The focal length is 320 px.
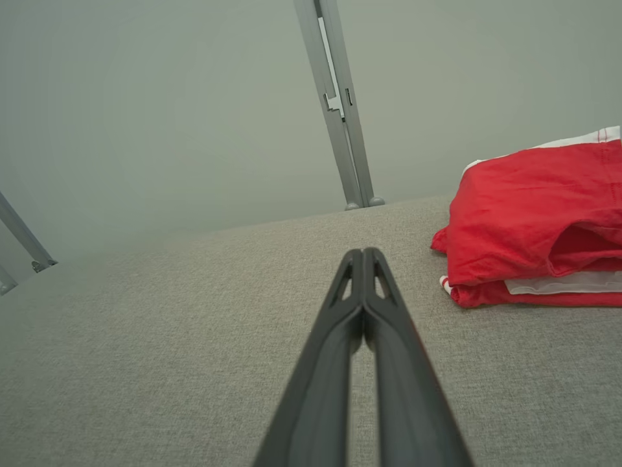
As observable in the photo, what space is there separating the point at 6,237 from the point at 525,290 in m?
1.184

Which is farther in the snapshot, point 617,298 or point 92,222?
point 92,222

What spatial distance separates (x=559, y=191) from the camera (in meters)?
0.237

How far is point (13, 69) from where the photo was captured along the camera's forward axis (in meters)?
0.708

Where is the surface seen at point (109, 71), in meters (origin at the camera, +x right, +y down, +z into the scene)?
(-0.410, -0.332, 0.684)

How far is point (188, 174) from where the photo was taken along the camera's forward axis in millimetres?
777

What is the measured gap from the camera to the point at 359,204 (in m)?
0.744

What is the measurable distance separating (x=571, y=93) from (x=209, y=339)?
659 mm

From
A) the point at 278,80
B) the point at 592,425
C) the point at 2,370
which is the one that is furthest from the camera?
the point at 278,80

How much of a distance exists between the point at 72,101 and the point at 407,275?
0.808 m

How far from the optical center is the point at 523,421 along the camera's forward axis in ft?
0.557

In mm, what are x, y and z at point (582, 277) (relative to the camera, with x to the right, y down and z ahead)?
(206, 34, 215)

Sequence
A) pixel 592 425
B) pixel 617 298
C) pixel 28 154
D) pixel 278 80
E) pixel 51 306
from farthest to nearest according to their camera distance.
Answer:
pixel 28 154 → pixel 278 80 → pixel 51 306 → pixel 617 298 → pixel 592 425

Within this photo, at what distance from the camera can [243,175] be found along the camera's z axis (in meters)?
0.760

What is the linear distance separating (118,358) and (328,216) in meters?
0.283

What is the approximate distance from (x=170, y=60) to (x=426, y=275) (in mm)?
656

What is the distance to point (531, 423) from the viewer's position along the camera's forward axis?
0.168 metres

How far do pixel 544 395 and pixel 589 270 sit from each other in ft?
0.335

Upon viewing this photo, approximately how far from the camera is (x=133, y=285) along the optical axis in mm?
434

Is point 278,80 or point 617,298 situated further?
point 278,80

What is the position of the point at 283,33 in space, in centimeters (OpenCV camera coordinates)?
(-5.1, -37.6, 59.9)

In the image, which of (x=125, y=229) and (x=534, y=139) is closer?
(x=534, y=139)

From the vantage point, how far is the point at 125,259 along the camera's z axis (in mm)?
522
